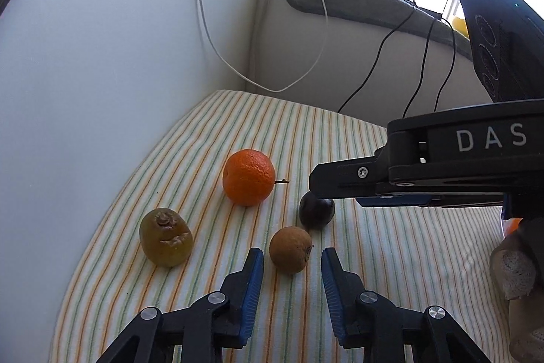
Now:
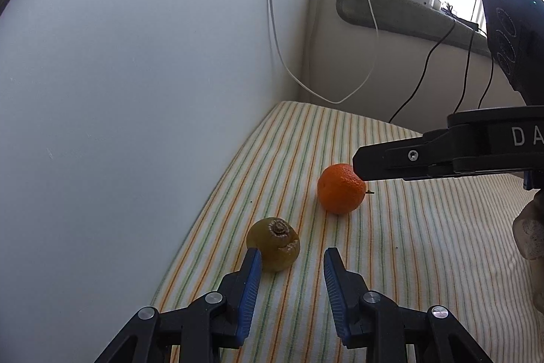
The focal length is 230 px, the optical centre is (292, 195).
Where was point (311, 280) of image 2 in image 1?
[205, 278]
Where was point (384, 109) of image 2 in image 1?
[332, 98]
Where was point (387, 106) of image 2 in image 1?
[336, 96]
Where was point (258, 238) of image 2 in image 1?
[145, 230]
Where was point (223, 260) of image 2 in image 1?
[124, 253]
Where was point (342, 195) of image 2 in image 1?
[243, 184]
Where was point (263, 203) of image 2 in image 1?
[169, 194]
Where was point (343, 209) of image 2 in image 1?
[249, 200]
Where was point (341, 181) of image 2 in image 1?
[242, 168]
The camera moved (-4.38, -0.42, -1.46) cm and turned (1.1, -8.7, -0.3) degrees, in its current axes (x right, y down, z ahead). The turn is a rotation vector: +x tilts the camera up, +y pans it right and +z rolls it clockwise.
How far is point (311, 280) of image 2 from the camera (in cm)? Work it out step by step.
Same point in image 1: (205, 278)
Lens distortion: too large to triangulate
Estimated depth ≈ 14.0 cm
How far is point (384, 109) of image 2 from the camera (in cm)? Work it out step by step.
Same point in image 1: (332, 98)
Lens distortion: too large to triangulate
Estimated depth ≈ 39.9 cm
